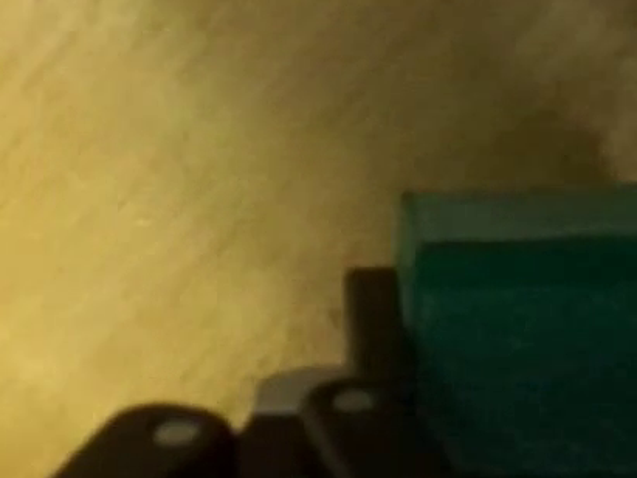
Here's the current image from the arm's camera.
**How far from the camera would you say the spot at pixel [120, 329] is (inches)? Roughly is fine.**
9 in

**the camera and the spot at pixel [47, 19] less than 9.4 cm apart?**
Nope

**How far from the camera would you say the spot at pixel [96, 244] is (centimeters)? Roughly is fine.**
21 cm

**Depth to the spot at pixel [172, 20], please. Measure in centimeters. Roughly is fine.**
20 cm

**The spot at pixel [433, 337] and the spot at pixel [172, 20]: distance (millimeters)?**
86 mm

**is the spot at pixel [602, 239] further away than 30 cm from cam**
Nope

